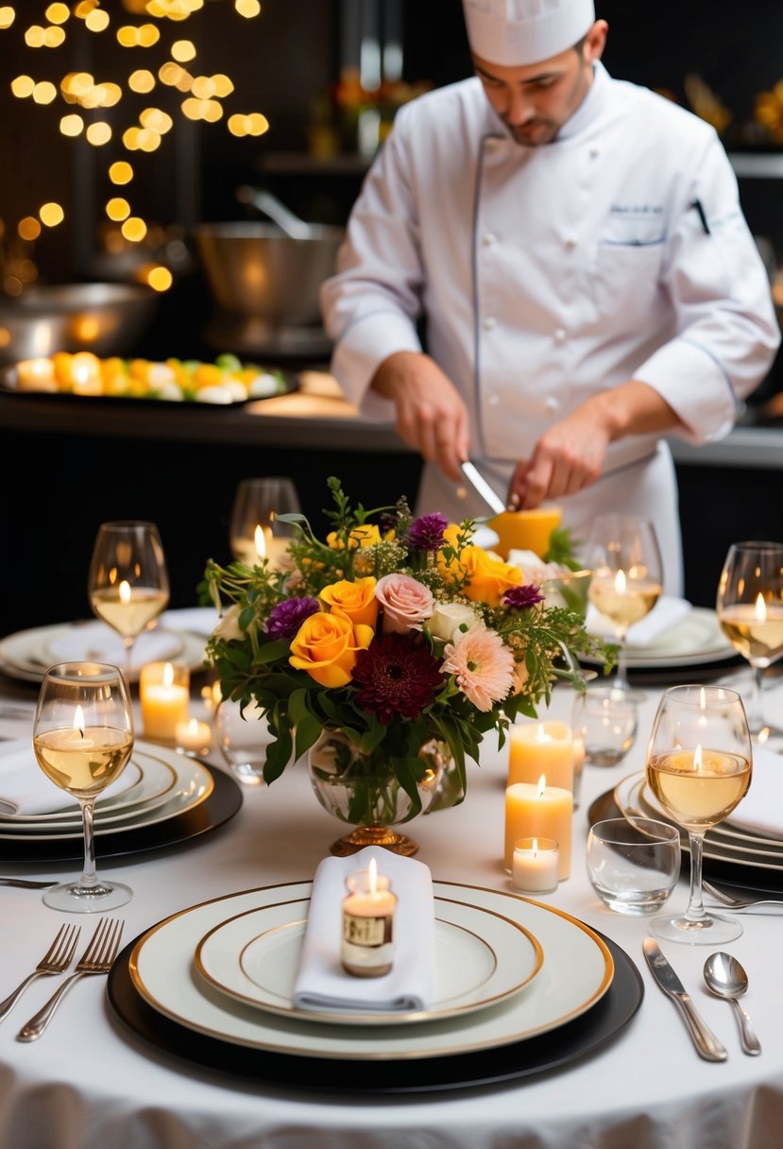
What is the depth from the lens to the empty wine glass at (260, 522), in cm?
174.9
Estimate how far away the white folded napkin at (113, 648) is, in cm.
168.4
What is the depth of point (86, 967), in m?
0.975
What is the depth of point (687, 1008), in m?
0.925
